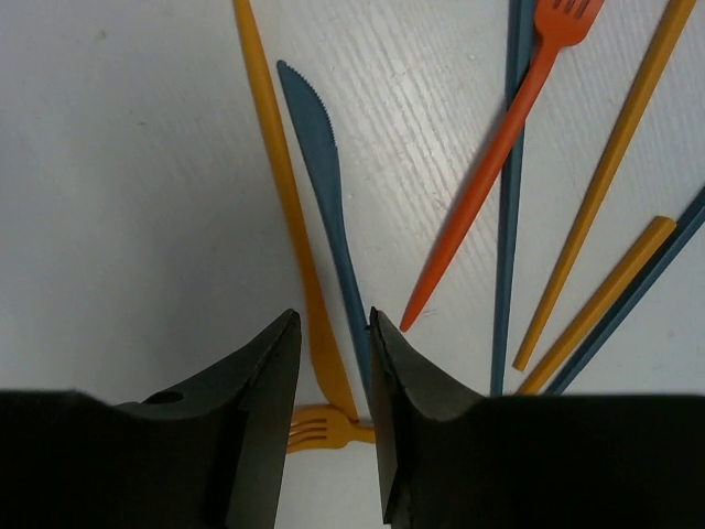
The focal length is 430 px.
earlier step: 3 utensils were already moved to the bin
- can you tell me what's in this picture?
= a black two-fingered gripper is over a pale surface scattered with colorful utensils, including forks, knives and some thin sticks or handles.
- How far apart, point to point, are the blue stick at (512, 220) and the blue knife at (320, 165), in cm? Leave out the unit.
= 8.6
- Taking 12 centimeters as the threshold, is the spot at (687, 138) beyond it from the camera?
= yep
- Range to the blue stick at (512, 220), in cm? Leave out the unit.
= 18.6
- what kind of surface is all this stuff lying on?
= a pale, lightly textured flat surface
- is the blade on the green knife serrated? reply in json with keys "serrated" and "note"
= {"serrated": true, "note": "the knife with the serrated blade is blue, not green"}
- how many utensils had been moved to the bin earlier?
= 3 utensils had been moved to the bin.
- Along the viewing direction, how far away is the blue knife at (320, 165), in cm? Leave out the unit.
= 17.6
